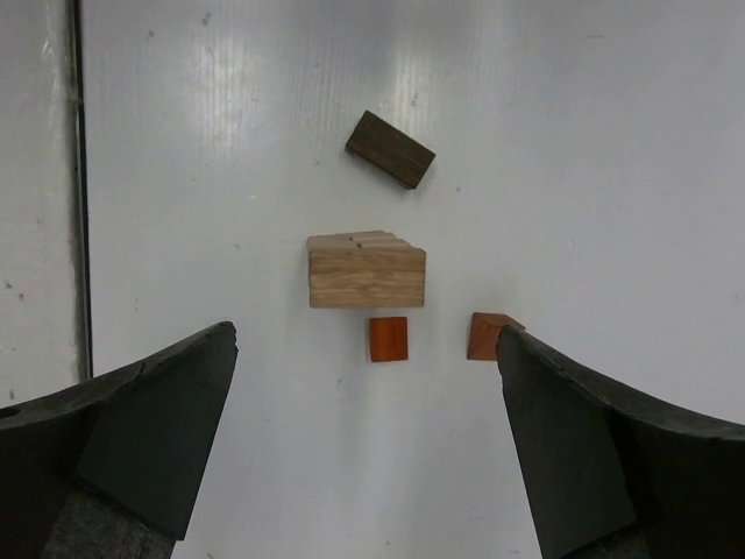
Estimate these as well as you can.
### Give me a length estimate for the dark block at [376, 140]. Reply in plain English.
At full length, the dark block at [376, 140] measures close to 58 millimeters.

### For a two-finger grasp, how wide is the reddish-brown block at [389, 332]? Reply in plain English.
The reddish-brown block at [389, 332] has a width of 30 millimeters.

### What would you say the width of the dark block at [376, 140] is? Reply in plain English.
The estimated width of the dark block at [376, 140] is 29 millimeters.

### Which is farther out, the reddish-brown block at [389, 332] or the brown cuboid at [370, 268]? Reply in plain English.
Comparing the brown cuboid at [370, 268] and the reddish-brown block at [389, 332], the more distant object is the reddish-brown block.

